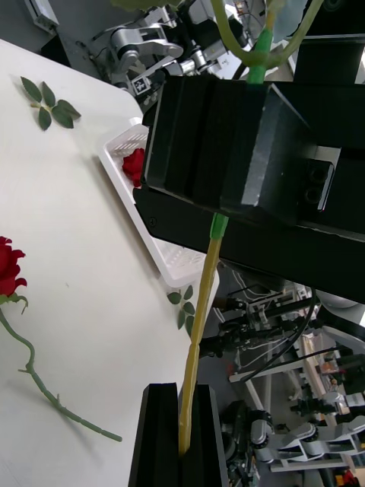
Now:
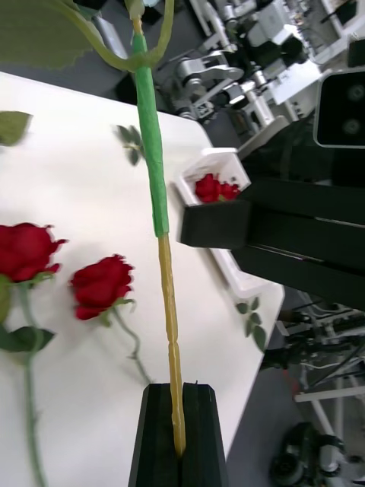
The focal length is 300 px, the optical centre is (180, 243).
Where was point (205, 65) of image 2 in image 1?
[143, 37]
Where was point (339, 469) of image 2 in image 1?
[267, 440]
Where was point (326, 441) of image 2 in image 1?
[257, 416]
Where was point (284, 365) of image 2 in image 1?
[218, 353]
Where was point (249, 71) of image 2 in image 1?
[189, 49]
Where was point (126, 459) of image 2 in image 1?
out of view
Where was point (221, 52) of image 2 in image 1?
[160, 25]
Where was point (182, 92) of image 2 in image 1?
[118, 65]
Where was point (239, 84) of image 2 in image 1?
[179, 63]
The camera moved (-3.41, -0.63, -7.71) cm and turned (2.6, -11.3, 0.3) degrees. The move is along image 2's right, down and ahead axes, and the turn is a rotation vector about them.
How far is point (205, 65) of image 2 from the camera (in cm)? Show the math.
Same point in image 1: (143, 37)
Lens distortion: too large to triangulate
Depth ≈ 199.8 cm
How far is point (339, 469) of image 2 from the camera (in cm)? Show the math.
Same point in image 1: (267, 440)
Lens distortion: small
Corrected for the turn = (267, 440) rotated by (-2.6, 11.3, -0.3) degrees = (342, 477)
Shift in y = 477 - 469 = 8 px, too small to triangulate
Depth ≈ 196.1 cm
